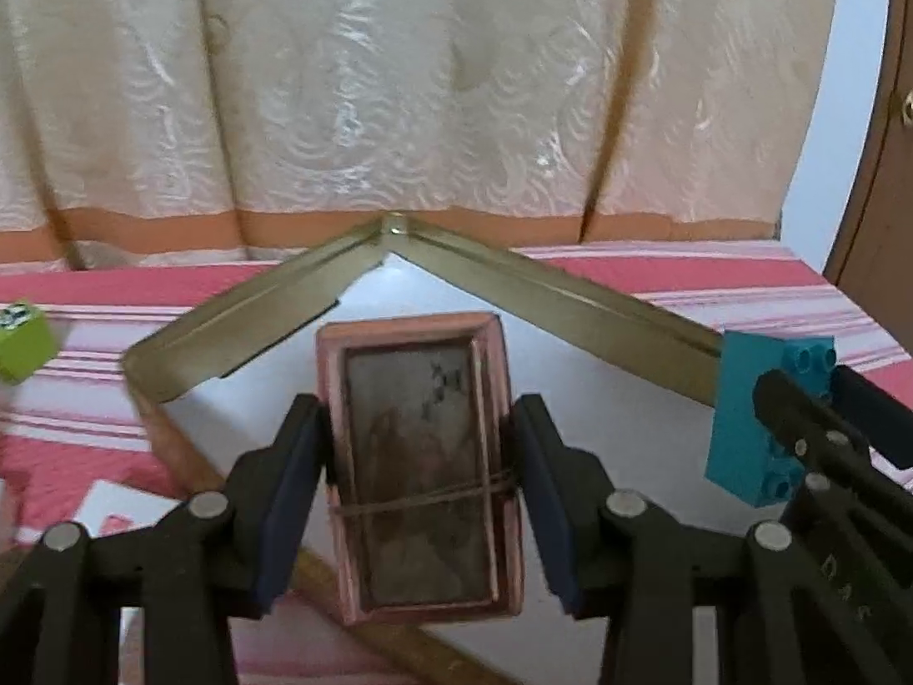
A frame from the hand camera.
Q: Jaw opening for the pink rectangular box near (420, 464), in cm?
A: 3.6 centimetres or so.
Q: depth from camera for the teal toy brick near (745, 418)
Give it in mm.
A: Around 157 millimetres.
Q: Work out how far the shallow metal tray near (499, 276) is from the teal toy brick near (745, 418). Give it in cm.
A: About 16.9 centimetres.
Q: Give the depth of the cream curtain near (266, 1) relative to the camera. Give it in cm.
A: The depth is 27.7 centimetres.
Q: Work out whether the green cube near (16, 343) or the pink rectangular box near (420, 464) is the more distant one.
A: The green cube is farther.
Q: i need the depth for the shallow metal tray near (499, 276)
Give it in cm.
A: It's about 29.9 centimetres away.
